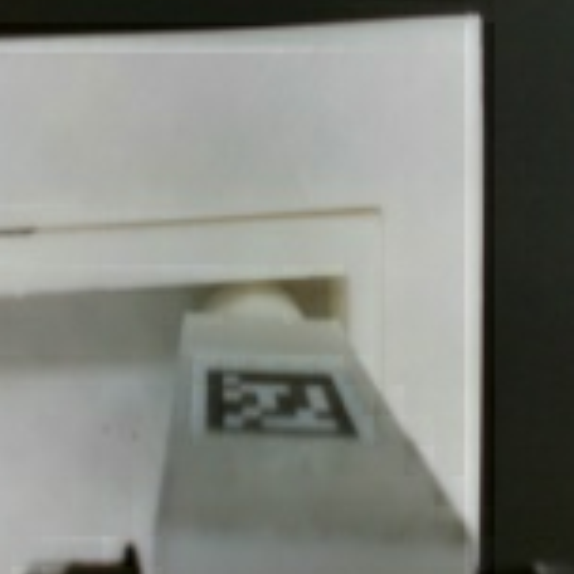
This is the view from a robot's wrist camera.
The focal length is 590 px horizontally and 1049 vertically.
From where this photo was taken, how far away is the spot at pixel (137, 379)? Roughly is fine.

15 cm

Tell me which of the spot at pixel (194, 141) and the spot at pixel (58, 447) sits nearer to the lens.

The spot at pixel (194, 141)

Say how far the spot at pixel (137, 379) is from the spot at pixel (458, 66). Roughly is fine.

8 cm

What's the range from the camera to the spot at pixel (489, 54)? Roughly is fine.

15 cm

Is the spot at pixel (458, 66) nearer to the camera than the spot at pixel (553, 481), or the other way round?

The spot at pixel (458, 66)

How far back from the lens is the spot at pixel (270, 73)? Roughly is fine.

12 cm

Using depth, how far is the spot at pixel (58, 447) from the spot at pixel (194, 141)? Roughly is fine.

6 cm

